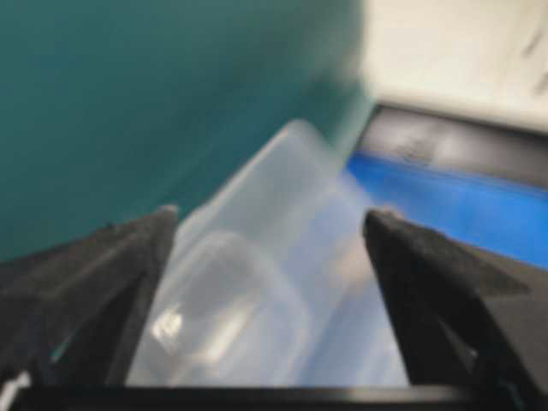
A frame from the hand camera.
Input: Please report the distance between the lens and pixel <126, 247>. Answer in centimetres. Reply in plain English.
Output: Seen from the camera, pixel <126, 247> lies at a depth of 13 cm.
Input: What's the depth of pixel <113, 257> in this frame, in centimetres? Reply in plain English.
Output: In camera coordinates, pixel <113, 257> has a depth of 12 cm.
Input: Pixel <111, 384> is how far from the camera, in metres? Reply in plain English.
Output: The camera is separated from pixel <111, 384> by 0.12 m.
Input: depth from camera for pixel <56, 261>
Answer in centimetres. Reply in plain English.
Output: Seen from the camera, pixel <56, 261> lies at a depth of 11 cm.
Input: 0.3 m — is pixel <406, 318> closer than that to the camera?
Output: yes
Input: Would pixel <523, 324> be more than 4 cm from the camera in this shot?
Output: yes
